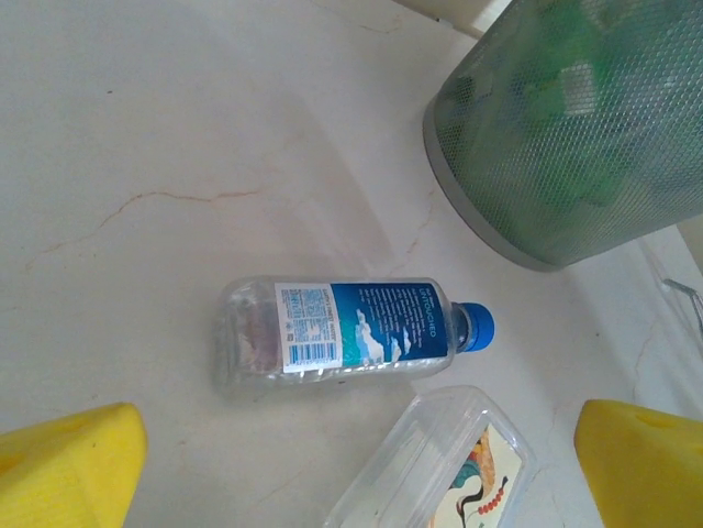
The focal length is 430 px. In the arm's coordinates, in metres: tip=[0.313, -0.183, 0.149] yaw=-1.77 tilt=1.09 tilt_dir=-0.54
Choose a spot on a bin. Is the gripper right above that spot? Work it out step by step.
Bin: pixel (571, 131)
Spot straight below the gripper: (204, 474)
Offset right in the image ≈ 0.172 m
Offset up in the image ≈ 0.197 m
Image right, in the arm's axes = (cos(yaw), sin(yaw)) = (cos(-1.77), sin(-1.77)) = (-0.198, -0.980)
Image up, in the arm's axes = (-sin(yaw), cos(yaw)) = (0.980, -0.198)
Move = offset right * image right + offset up * image up = 0.172 * (-0.198, -0.980) + 0.197 * (0.980, -0.198) = (0.159, -0.208) m
New position = tip + move = (0.313, -0.183) + (0.159, -0.208) = (0.472, -0.391) m
Distance to move = sqrt(0.159^2 + (-0.208)^2) = 0.262 m
Lined up (within 0.02 m)? 0.262 >= 0.02, so no
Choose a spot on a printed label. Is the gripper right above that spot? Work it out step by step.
Printed label: pixel (473, 497)
Spot straight below the gripper: (204, 474)
Offset right in the image ≈ 0.102 m
Offset up in the image ≈ -0.010 m
Image right, in the arm's axes = (cos(yaw), sin(yaw)) = (cos(-1.77), sin(-1.77)) = (-0.198, -0.980)
Image up, in the arm's axes = (-sin(yaw), cos(yaw)) = (0.980, -0.198)
Move = offset right * image right + offset up * image up = 0.102 * (-0.198, -0.980) + (-0.010) * (0.980, -0.198) = (-0.030, -0.098) m
New position = tip + move = (0.313, -0.183) + (-0.030, -0.098) = (0.283, -0.281) m
Distance to move = sqrt((-0.030)^2 + (-0.098)^2) = 0.102 m
Lined up (within 0.02 m)? 0.102 >= 0.02, so no
